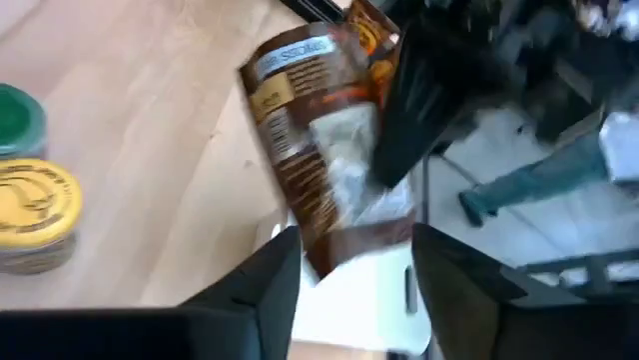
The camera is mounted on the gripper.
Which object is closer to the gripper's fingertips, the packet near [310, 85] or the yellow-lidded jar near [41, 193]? The packet
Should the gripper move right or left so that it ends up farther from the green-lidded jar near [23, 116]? Right
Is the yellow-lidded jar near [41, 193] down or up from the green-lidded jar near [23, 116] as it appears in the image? Down
